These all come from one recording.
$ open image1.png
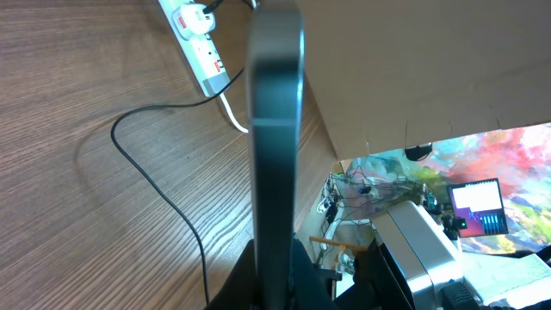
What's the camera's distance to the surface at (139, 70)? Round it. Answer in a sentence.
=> It's about 41 cm away.
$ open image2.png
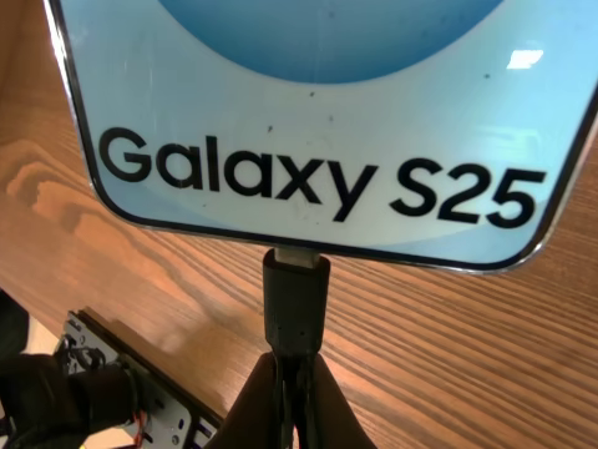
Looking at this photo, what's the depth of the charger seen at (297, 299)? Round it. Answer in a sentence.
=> The camera is 8 cm from the charger seen at (297, 299).
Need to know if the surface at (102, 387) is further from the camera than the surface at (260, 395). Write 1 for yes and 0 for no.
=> 1
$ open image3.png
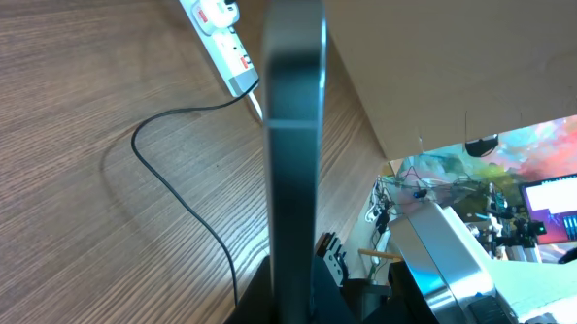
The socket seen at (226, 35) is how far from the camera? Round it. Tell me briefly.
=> Estimated at 50 cm.
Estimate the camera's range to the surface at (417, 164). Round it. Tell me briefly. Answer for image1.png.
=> About 231 cm.
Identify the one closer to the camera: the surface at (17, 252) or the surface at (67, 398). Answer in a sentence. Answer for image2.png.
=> The closer one is the surface at (67, 398).
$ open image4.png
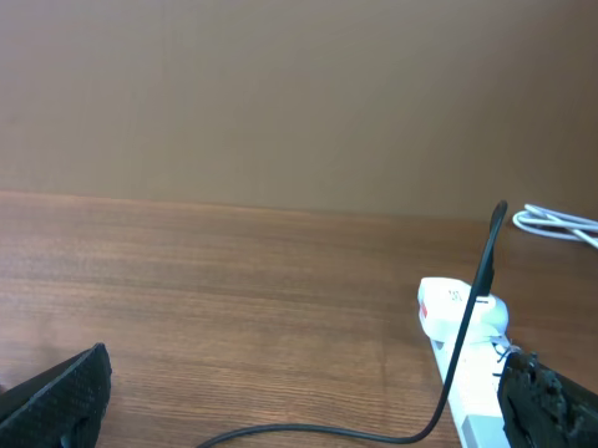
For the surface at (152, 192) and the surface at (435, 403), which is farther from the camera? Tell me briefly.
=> Farther: the surface at (152, 192)
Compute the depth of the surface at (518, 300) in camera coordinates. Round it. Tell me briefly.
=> Looks like 44 cm.
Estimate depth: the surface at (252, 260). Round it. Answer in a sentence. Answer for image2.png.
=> The camera is 40 cm from the surface at (252, 260).
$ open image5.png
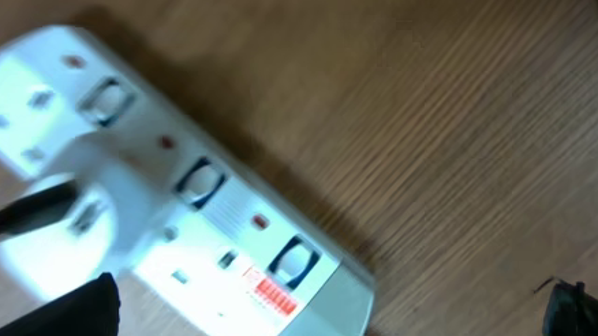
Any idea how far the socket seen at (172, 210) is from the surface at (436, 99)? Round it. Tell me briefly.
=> Around 13 cm.
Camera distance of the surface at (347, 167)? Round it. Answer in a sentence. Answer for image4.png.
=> The surface at (347, 167) sits about 61 cm away.
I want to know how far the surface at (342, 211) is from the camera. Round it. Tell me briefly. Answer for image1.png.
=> About 270 cm.
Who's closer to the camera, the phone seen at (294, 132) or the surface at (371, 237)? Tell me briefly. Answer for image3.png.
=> The phone seen at (294, 132), by the look of it.
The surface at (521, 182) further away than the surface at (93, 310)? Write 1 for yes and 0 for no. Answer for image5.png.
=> 1
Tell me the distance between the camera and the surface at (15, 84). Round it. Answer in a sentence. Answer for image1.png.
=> That's 30 cm.
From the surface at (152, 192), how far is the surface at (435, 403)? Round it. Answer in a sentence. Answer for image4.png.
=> That's roughly 51 cm.
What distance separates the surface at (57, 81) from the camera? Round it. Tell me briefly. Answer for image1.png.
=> Approximately 33 cm.
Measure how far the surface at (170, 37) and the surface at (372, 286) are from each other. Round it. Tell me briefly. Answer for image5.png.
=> approx 15 cm
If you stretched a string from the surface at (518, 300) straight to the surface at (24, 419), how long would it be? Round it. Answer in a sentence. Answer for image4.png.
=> They're about 48 cm apart.
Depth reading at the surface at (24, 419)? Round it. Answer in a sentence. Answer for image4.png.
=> I'd say 7 cm.
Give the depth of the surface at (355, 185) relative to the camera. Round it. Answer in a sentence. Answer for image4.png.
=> The camera is 62 cm from the surface at (355, 185).
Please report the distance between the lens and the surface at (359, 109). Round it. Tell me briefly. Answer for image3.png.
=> Roughly 86 cm.
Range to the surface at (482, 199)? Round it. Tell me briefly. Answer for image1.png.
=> About 209 cm.
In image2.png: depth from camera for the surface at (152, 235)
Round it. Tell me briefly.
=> Somewhere near 48 cm.
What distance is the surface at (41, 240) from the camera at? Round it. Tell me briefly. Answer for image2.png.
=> Maybe 59 cm.
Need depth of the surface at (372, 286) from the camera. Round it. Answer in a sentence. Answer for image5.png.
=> I'd say 21 cm.
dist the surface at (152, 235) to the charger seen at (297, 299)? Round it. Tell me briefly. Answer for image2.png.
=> Somewhere around 43 cm.
